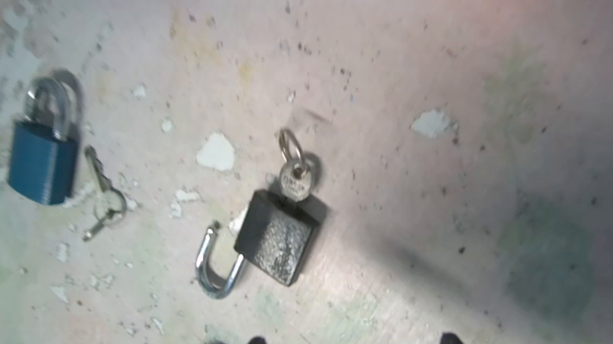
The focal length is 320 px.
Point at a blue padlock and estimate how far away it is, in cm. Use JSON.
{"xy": [45, 153], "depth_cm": 17.1}
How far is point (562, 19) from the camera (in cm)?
10.9
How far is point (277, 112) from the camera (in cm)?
14.3
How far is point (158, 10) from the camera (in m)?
0.157
